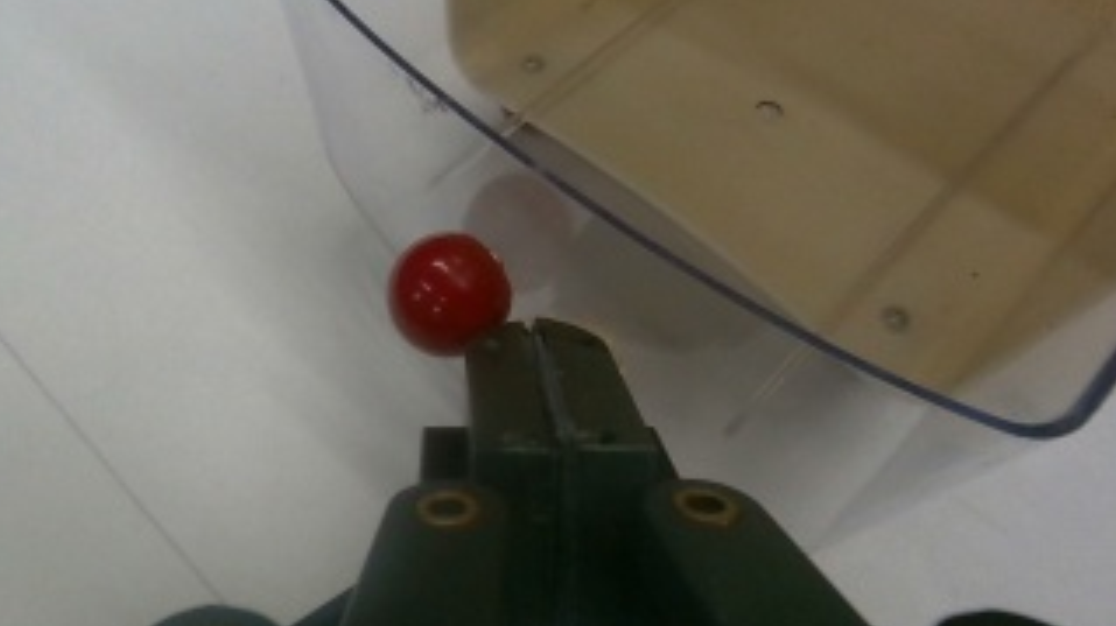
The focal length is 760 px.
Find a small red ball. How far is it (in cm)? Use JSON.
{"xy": [449, 281], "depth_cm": 11.5}
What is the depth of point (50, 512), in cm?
15.1
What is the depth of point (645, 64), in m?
0.174
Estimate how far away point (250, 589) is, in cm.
14.3
